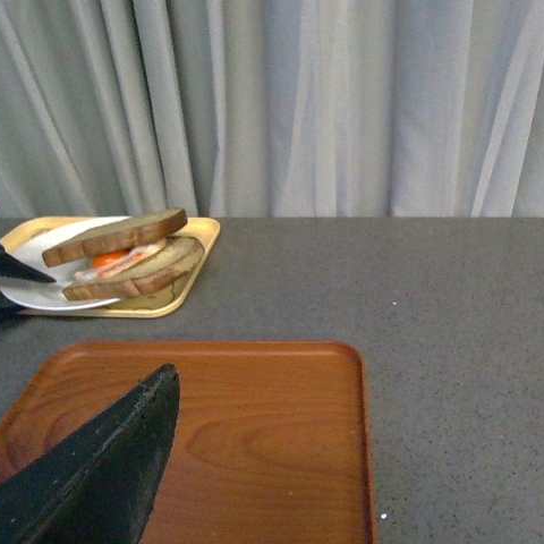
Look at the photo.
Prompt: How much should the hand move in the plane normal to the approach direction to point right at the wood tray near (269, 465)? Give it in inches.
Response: It's 2.1 inches to the left and 9.0 inches down.

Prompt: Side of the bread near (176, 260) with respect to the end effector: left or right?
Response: My answer: left.

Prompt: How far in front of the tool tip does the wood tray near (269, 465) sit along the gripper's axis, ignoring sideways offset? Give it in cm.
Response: 15.1 centimeters along the approach axis.

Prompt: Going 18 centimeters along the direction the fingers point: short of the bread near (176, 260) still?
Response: yes

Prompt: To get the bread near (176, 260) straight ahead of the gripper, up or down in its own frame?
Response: In the tool frame, the vertical direction toward the bread near (176, 260) is down.

